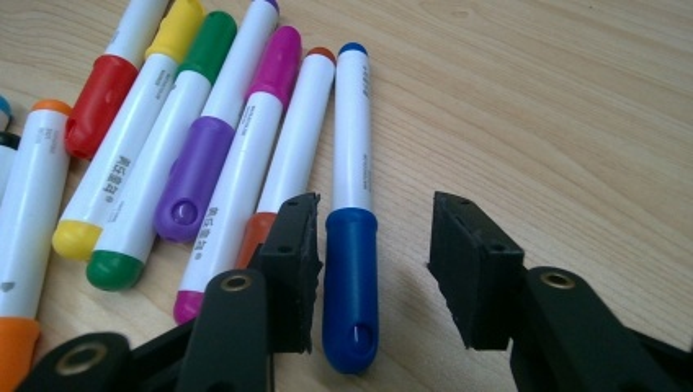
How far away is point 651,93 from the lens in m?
0.167

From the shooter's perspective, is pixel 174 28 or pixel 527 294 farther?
pixel 174 28

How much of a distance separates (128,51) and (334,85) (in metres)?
0.089

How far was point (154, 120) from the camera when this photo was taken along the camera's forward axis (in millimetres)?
134

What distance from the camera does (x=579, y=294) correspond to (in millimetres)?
62

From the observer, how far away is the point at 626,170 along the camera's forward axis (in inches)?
5.67

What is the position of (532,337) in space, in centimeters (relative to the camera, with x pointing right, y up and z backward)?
(3.4, -2.5, -6.4)

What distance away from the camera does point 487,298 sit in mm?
69

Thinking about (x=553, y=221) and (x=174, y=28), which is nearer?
(x=553, y=221)

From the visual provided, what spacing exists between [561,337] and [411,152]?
0.102m

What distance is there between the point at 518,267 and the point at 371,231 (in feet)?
0.147

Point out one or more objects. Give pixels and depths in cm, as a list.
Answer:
- blue marker (352,172): 12.2 cm

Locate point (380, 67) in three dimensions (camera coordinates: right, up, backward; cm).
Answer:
(1.7, 6.3, -17.2)

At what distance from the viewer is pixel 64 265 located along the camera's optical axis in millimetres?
120

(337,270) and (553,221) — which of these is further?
(553,221)

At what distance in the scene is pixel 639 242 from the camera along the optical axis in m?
0.128

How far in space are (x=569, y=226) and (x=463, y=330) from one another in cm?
8.3

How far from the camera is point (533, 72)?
6.80 inches
